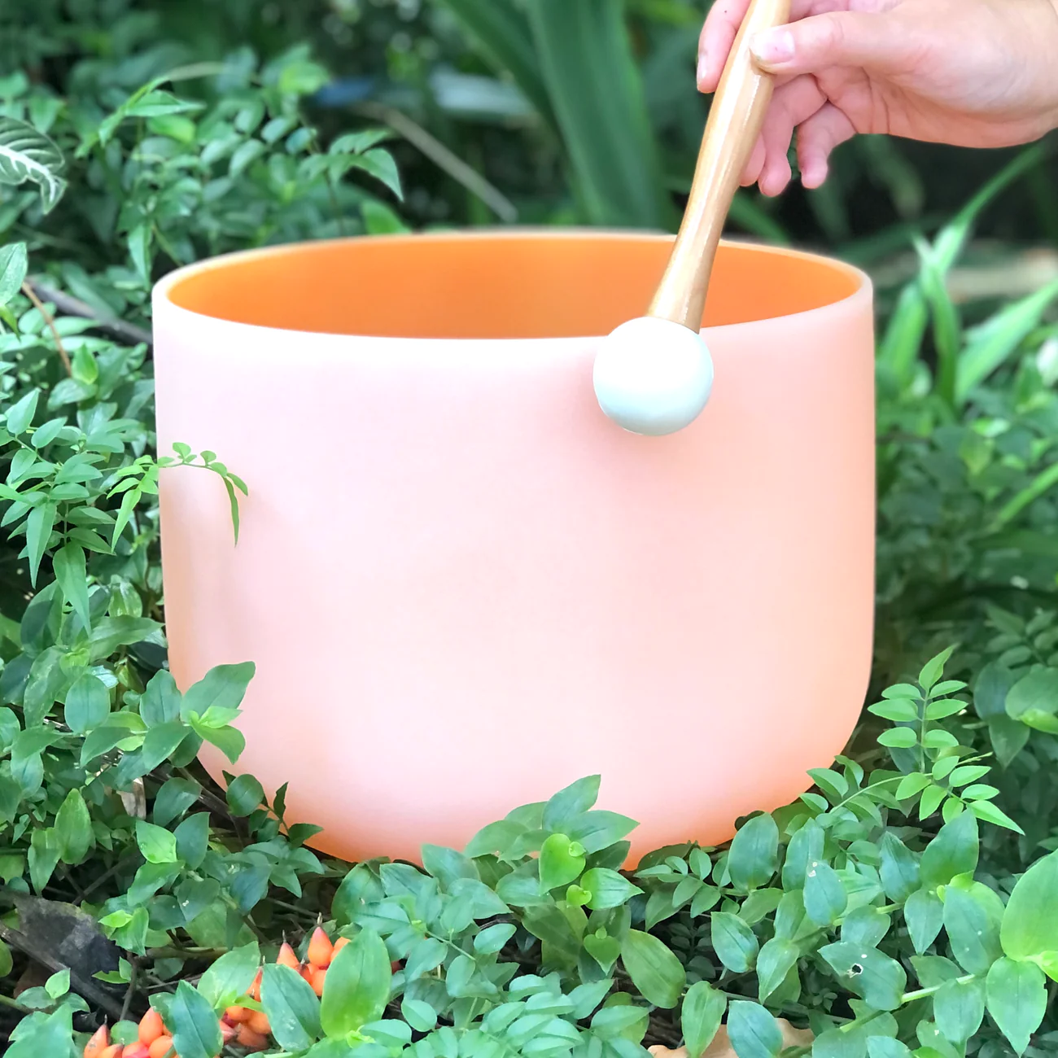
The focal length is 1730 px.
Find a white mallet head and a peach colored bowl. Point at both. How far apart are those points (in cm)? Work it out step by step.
White mallet head: pixel (653, 376), depth ≈ 53.0 cm
Peach colored bowl: pixel (514, 533), depth ≈ 56.6 cm
Difference across the image ≈ 6.5 cm
Depth difference = 56.6 - 53.0 = 3.6 cm
Straight-line distance = sqrt(difference across the image^2 + depth difference^2) = sqrt(6.5^2 + 3.6^2) = 7.4 cm
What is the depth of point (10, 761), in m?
0.585
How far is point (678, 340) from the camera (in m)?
0.537
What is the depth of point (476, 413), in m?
0.560
